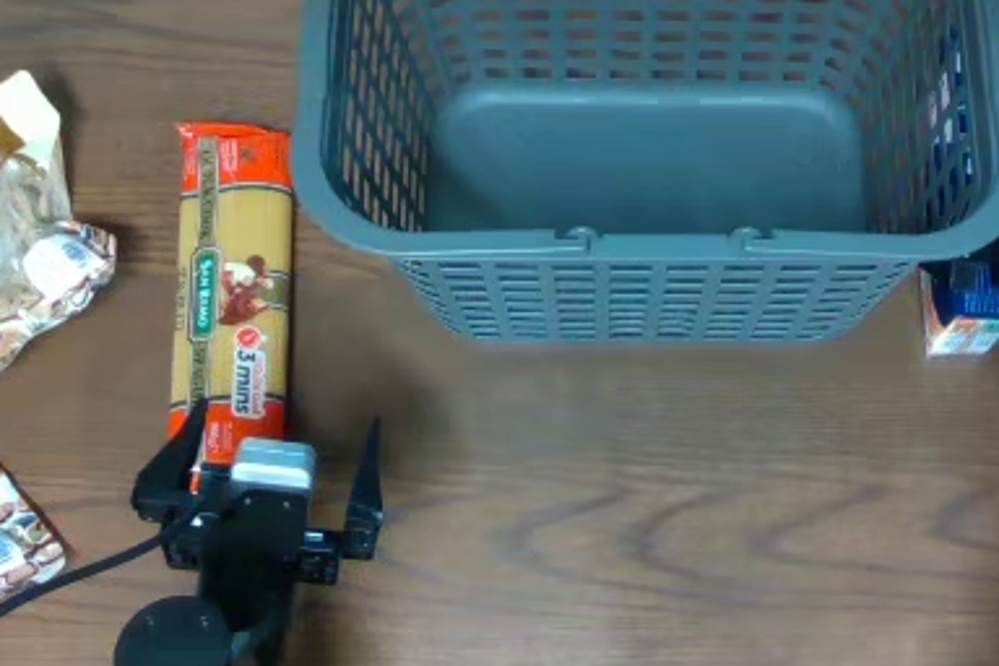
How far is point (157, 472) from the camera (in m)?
0.69
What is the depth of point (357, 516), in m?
0.71
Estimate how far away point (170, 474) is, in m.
0.69
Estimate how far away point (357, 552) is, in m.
0.75
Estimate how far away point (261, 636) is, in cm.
66.9
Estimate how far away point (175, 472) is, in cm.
69.1
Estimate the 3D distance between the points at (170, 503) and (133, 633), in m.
0.12
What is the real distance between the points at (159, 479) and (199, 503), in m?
0.03
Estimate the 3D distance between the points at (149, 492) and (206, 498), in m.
0.03
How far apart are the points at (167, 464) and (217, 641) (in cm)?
14.5
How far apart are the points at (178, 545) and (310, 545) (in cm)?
7.9
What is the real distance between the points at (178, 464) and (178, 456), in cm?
0.6
